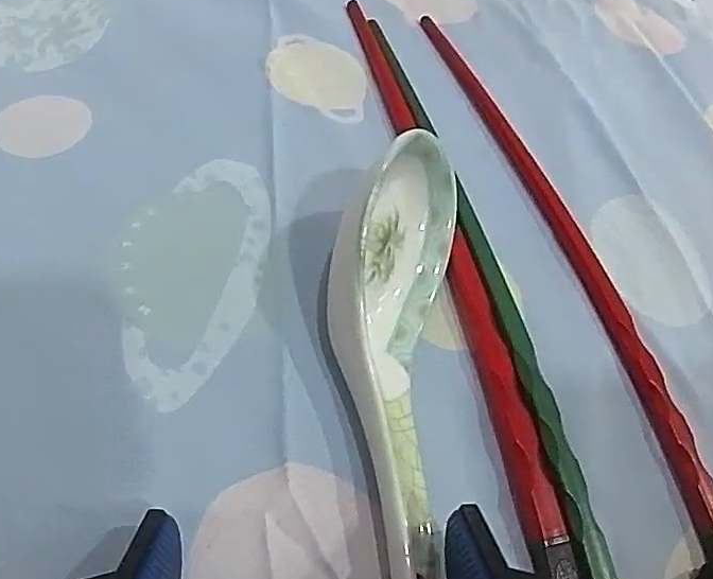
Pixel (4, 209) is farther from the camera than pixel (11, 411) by 2.9 cm.
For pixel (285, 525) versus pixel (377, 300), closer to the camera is pixel (285, 525).
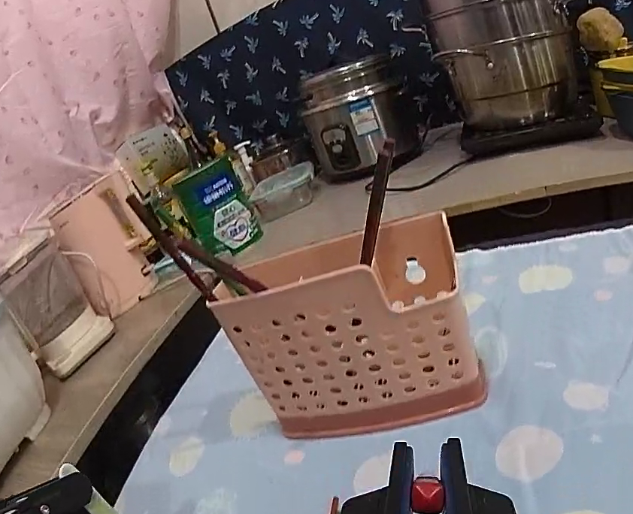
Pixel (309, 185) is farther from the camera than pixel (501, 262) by 50.8 cm.
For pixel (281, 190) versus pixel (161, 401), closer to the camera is pixel (161, 401).
